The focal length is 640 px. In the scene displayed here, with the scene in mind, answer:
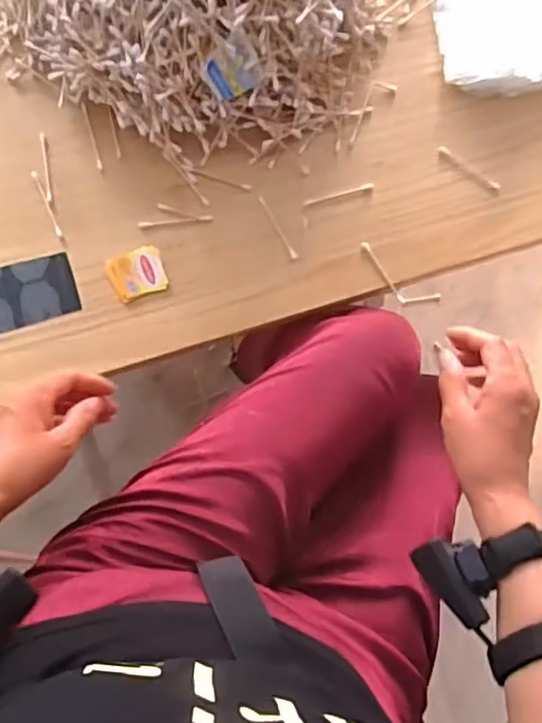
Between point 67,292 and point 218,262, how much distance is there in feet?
0.498

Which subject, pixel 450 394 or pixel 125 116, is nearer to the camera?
pixel 450 394

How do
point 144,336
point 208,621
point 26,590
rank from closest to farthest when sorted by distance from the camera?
point 208,621
point 26,590
point 144,336

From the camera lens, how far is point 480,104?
28.56 inches

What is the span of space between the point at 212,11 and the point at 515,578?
540 millimetres

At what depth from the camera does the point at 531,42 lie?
2.369ft

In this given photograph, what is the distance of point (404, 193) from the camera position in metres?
0.696

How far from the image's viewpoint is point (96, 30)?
24.59 inches

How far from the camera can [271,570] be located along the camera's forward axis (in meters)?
0.544

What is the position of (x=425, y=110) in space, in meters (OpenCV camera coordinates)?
(0.163, -0.264, 0.724)

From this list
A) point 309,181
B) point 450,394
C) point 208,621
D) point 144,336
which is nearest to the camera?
point 208,621

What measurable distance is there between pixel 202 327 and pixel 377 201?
0.751ft

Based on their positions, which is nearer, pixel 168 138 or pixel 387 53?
pixel 168 138

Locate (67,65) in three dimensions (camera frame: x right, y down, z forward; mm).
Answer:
(-194, -278, 630)

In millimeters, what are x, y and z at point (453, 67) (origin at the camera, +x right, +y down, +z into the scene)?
(189, -303, 715)

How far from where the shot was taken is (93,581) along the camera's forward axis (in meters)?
0.472

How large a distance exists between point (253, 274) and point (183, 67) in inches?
7.84

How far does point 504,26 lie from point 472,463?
49.2 centimetres

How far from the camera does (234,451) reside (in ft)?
1.785

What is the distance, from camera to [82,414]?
523 millimetres

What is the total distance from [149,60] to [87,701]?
21.93 inches

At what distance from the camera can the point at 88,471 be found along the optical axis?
1.091m

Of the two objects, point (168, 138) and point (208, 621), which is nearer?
point (208, 621)
